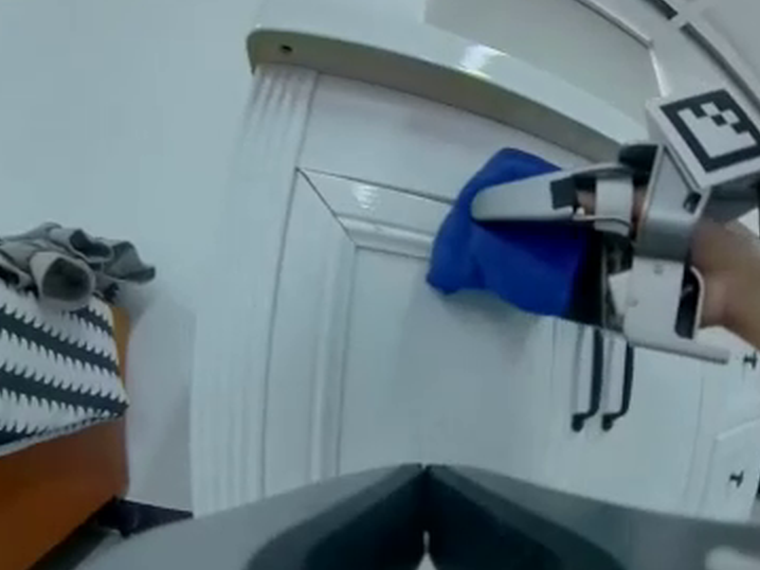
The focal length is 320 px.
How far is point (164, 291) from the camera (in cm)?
58.5
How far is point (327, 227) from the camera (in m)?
0.22
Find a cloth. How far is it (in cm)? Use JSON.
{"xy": [504, 236], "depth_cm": 20.5}
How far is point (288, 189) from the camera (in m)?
0.21
